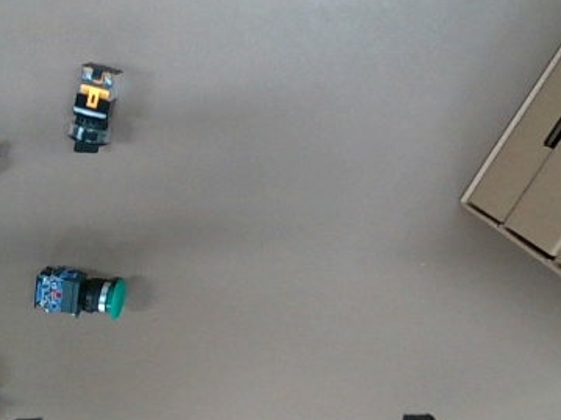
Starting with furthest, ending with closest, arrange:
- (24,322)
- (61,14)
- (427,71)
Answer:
(24,322) > (427,71) > (61,14)

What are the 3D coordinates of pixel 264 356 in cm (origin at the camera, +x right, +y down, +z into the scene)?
(-1.6, 14.8, 61.2)

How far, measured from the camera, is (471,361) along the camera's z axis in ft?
2.063

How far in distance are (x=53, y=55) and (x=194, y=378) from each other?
33.9 cm

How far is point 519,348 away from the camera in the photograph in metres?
0.629

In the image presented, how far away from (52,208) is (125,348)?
0.158 m

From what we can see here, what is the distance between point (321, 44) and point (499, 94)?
0.171 metres

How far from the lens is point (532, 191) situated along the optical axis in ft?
1.579

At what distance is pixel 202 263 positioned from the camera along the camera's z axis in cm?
58.1

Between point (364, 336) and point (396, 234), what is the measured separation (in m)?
0.110

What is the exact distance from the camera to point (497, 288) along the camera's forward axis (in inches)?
23.96

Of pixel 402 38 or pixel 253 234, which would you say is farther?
pixel 253 234

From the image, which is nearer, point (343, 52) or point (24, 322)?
point (343, 52)

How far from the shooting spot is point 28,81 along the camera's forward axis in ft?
1.724

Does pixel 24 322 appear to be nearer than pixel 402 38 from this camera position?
No

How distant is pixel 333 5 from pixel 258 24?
0.067 metres

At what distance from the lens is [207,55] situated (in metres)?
0.530

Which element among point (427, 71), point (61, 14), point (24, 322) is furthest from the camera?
point (24, 322)

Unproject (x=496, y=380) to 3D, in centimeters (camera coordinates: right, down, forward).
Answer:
(22.5, 17.8, 63.6)

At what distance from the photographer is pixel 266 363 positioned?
61.4cm

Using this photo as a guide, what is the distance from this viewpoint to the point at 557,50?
549mm

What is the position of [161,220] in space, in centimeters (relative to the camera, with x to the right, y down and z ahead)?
(-11.2, 1.0, 56.7)

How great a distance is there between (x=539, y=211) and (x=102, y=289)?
1.248 ft
